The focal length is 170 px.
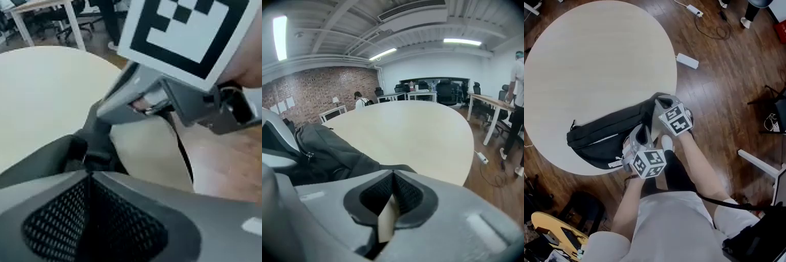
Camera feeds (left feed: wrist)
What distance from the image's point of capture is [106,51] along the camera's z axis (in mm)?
1902

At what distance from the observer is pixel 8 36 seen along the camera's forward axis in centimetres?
296.3

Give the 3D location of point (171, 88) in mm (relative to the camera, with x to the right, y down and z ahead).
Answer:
(30, -30, 125)

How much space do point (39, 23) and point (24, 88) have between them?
322.6 cm

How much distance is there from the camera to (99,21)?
2.480 metres

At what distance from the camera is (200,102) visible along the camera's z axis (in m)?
0.130

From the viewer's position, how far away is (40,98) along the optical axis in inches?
11.36

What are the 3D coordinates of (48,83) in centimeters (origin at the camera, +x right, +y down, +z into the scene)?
(-16.6, -9.3, 31.5)

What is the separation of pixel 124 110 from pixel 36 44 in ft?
10.414

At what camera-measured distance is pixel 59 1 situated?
124.7cm

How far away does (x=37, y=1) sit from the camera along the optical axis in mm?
1427

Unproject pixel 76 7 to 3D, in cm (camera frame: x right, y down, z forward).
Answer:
(-72.4, -175.4, 197.0)

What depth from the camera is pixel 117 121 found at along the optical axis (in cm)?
18.7

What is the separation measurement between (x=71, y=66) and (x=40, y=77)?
2.97 inches

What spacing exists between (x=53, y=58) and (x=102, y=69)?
0.164 metres

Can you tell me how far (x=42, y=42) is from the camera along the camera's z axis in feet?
8.113
